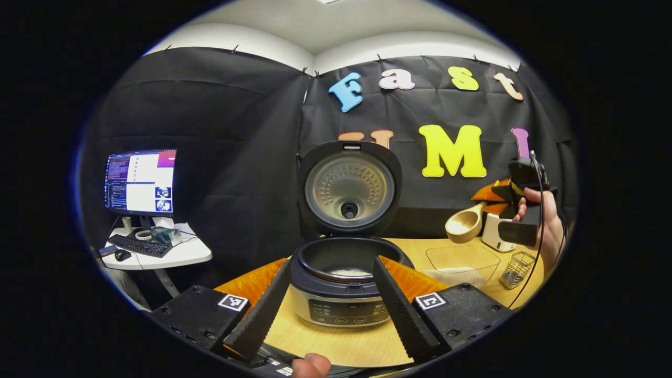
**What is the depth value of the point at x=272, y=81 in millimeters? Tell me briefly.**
Estimated at 804 millimetres.

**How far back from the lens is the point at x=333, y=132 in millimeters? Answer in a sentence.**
The point at x=333, y=132 sits about 958 millimetres away.

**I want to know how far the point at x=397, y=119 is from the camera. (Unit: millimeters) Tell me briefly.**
Roughly 745 millimetres.

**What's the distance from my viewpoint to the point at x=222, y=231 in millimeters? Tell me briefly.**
708 millimetres.

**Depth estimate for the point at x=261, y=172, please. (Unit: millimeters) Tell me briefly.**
Maybe 867 millimetres.

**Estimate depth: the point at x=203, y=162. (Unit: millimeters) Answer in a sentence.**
It's about 613 millimetres away.

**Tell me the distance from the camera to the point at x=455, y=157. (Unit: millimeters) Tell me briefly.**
591 millimetres.

